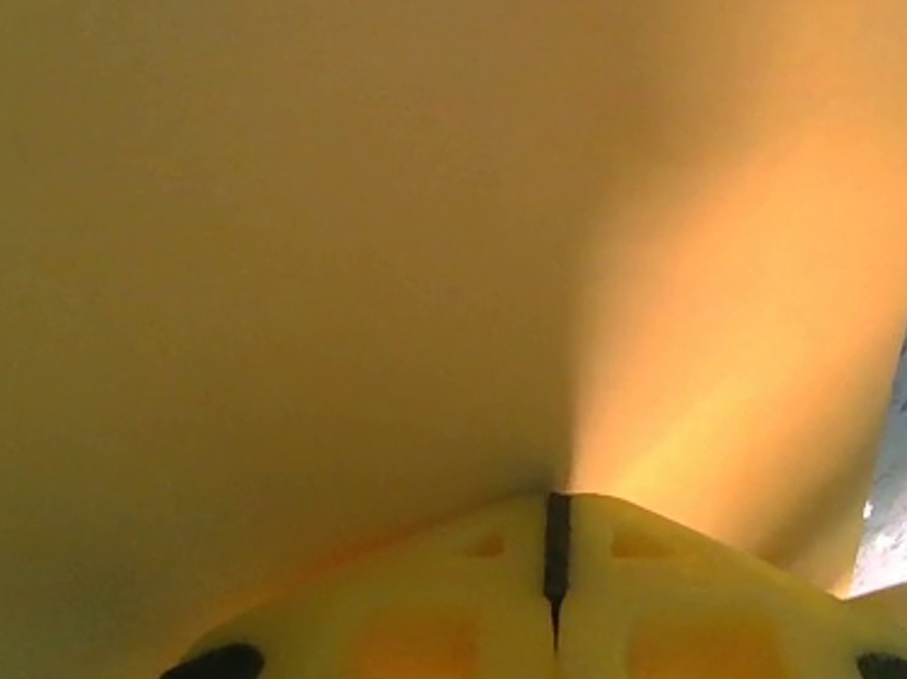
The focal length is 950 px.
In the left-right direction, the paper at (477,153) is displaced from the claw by 6 mm to the left.
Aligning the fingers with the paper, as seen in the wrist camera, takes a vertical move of 47 mm up.
